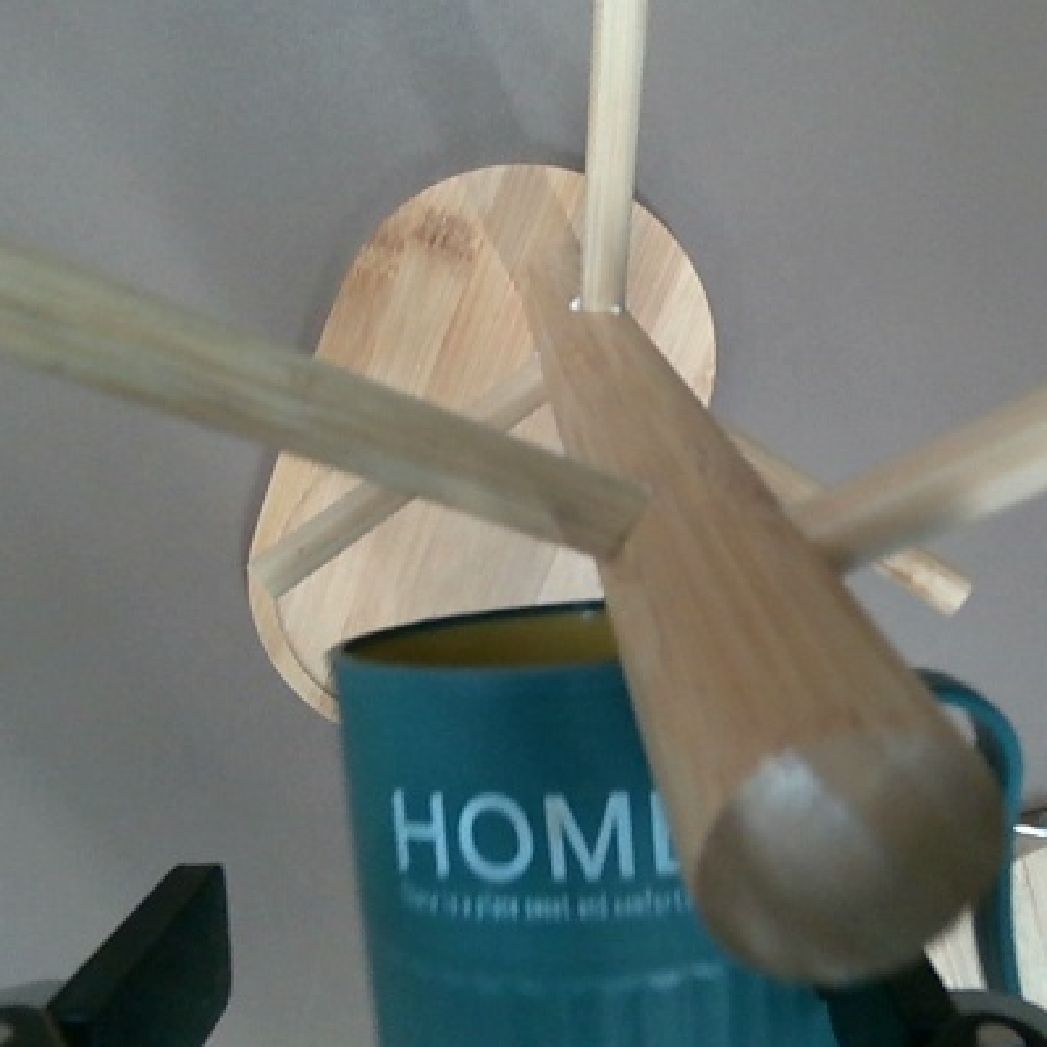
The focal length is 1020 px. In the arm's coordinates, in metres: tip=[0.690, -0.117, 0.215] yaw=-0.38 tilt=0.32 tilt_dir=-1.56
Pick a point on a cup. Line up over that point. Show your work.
Cup: pixel (528, 951)
Spot straight below the gripper: (527, 928)
Offset right in the picture ≈ -0.001 m
Offset up in the picture ≈ 0.024 m (measured parallel to the ground, though from here the point appears below the landing spot)
Picture right, in the arm's axes = (cos(yaw), sin(yaw)) = (cos(-0.38), sin(-0.38)) = (0.929, -0.371)
Picture up, in the arm's axes = (-sin(yaw), cos(yaw)) = (0.371, 0.929)
Move = offset right · picture right + offset up · picture up = -0.001 · (0.929, -0.371) + 0.024 · (0.371, 0.929) = (0.008, 0.023) m
Target = tip + move = (0.690, -0.117) + (0.008, 0.023) = (0.698, -0.094) m
Distance to move = √(0.008² + 0.023²) = 0.024 m
Lined up to begin with (within 0.02 m)? 0.024 ≥ 0.02, so no
